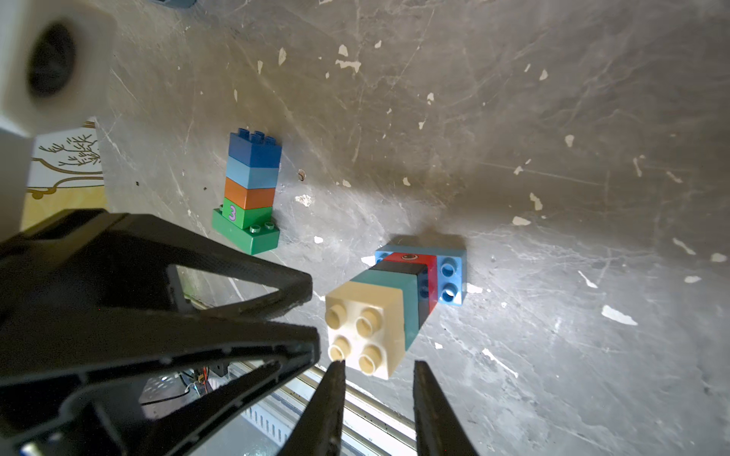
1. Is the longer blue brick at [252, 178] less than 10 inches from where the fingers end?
Yep.
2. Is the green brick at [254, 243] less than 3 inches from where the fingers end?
Nope.
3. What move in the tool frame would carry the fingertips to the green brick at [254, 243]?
Left 4.5 inches, then down 1.2 inches, then forward 5.8 inches.
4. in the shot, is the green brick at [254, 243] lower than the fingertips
Nope.
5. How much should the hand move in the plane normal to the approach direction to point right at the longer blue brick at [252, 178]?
Left 4.3 inches, then up 0.9 inches.
